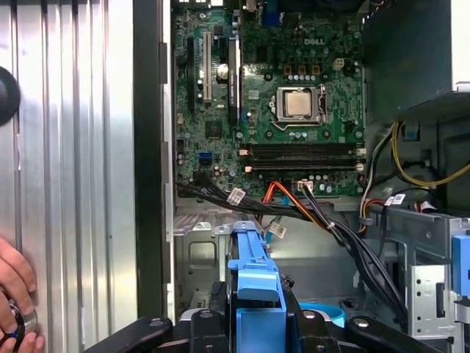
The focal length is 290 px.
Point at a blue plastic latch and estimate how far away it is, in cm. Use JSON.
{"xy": [258, 275], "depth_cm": 12.4}
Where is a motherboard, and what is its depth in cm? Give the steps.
Position in the image: (268, 95)
Opposite edges: (268, 17), (269, 180)
Size in pixels = sqrt((269 - 268)^2 + (180 - 17)^2) = 163 px
Physical size: about 20.7 cm
Depth = focal length * physical size / size in pixels = 290 * 20.7 / 163 = 36.8 cm
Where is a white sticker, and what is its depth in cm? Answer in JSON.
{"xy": [237, 194], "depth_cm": 30.3}
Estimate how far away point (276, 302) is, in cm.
12.4
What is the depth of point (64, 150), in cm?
38.5
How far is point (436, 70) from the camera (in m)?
0.257
